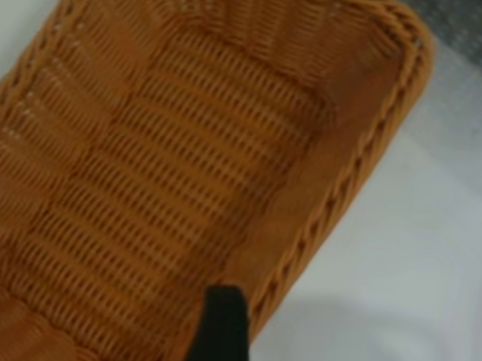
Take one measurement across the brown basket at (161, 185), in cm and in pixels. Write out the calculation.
True size ~ 21.3 cm
Edge pixels: (4, 75), (289, 288)
Size in pixels = sqrt((289 - 4)**2 + (288 - 75)**2) = 356 px
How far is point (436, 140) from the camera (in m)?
0.45
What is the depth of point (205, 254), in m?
0.45
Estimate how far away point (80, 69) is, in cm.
42.8
